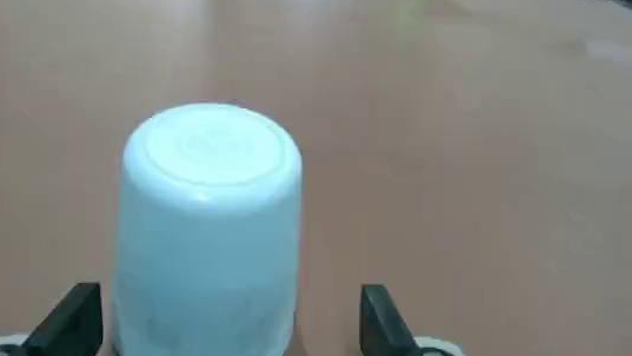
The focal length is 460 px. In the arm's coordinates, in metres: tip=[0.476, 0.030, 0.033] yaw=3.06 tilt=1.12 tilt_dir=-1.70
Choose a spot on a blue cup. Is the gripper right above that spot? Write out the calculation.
Blue cup: pixel (211, 242)
Spot straight below the gripper: (233, 291)
Gap right in the image ~ -0.007 m
Gap up in the image ~ -0.009 m (measured parallel to the ground, though from here the point appears above the landing spot)
Image right, in the arm's axes = (cos(yaw), sin(yaw)) = (cos(3.06), sin(3.06)) = (-0.997, 0.082)
Image up, in the arm's axes = (-sin(yaw), cos(yaw)) = (-0.082, -0.997)
Move = gap right * image right + gap up * image up = -0.007 * (-0.997, 0.082) + (-0.009) * (-0.082, -0.997) = (0.008, 0.008) m
Target = tip + move = (0.476, 0.030) + (0.008, 0.008) = (0.484, 0.038) m
Length of the move = sqrt(0.008**2 + 0.008**2) = 0.011 m
Lined up (within 0.02 m)? 0.011 < 0.02, so yes
